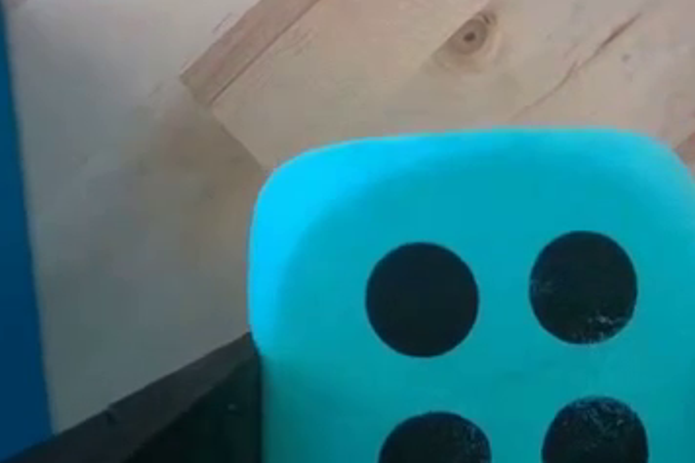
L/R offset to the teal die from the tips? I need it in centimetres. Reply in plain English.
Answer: Something like 0.2 centimeters to the left.
